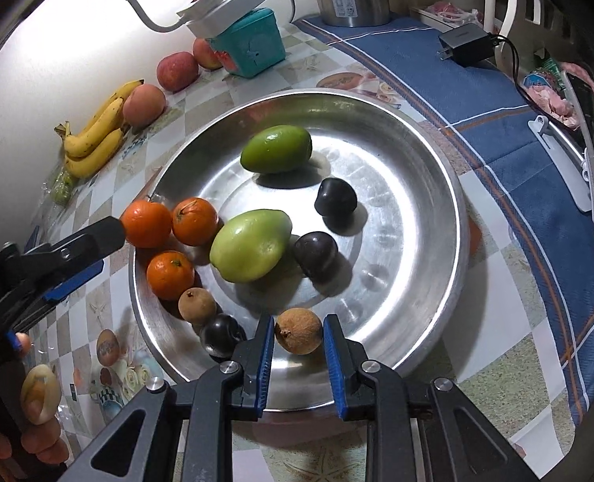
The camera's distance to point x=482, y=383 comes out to 9.6 cm.
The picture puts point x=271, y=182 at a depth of 18.6 cm.
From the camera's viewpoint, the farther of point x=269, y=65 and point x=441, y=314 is point x=269, y=65.
